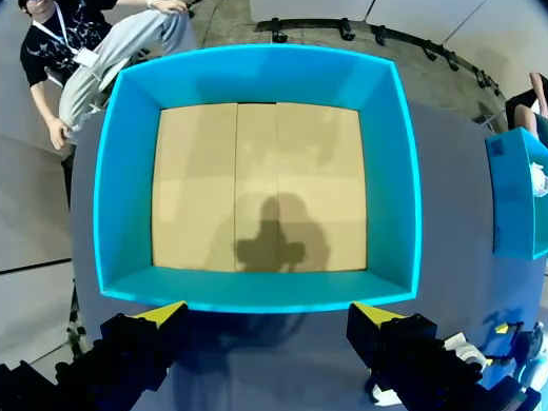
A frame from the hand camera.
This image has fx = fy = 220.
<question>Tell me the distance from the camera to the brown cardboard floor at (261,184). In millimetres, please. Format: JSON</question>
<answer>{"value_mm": 342}</answer>
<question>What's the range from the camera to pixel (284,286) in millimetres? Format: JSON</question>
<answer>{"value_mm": 263}</answer>
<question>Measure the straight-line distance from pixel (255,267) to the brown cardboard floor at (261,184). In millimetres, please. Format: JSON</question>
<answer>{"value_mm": 127}</answer>
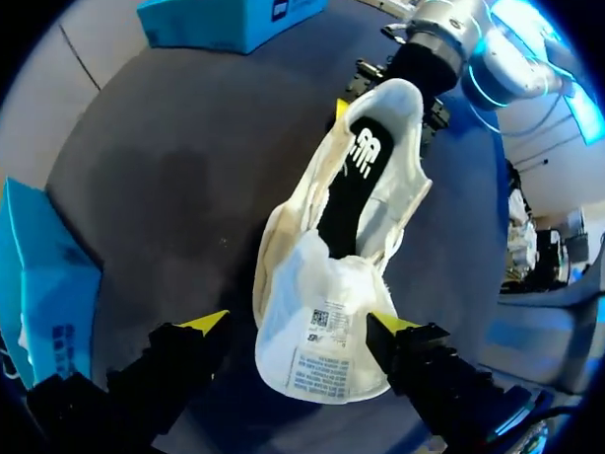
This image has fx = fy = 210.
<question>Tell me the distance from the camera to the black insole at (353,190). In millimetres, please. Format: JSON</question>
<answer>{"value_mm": 208}</answer>
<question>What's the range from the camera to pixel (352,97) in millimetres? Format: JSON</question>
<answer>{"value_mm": 201}</answer>
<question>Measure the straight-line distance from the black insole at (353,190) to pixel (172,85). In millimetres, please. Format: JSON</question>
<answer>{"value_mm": 337}</answer>
